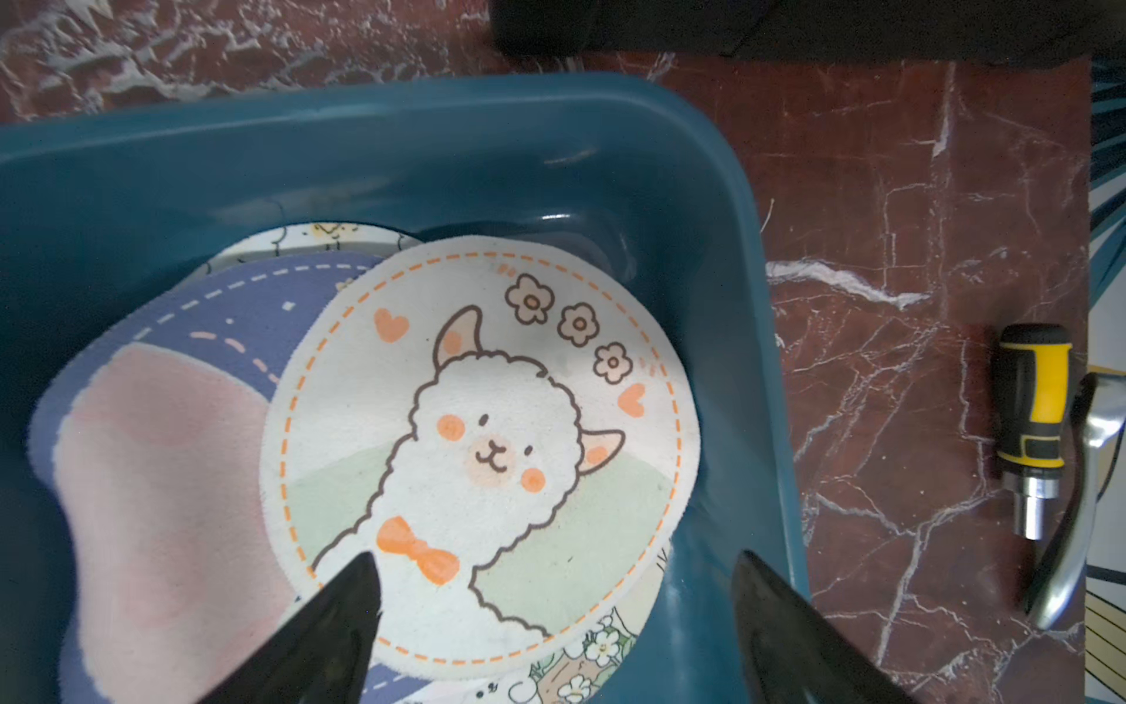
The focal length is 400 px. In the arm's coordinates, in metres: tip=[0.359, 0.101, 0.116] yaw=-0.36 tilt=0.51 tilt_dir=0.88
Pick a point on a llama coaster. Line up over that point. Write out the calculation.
Llama coaster: pixel (481, 451)
Spot straight below the gripper: (524, 478)
Error right in the picture: about -0.018 m
Error up in the picture: about 0.011 m
Picture right, in the arm's axes = (cos(yaw), sin(yaw)) = (cos(-0.36), sin(-0.36)) = (0.936, -0.352)
Picture up, in the arm's axes = (-sin(yaw), cos(yaw)) = (0.352, 0.936)
Move = error right * picture right + error up * picture up = -0.018 * (0.936, -0.352) + 0.011 * (0.352, 0.936) = (-0.013, 0.017) m
New position = tip + move = (0.359, 0.101) + (-0.013, 0.017) = (0.346, 0.118) m
Distance to move = sqrt((-0.013)^2 + 0.017^2) = 0.021 m
Lined up already (within 0.02 m)? 0.021 >= 0.02, so no
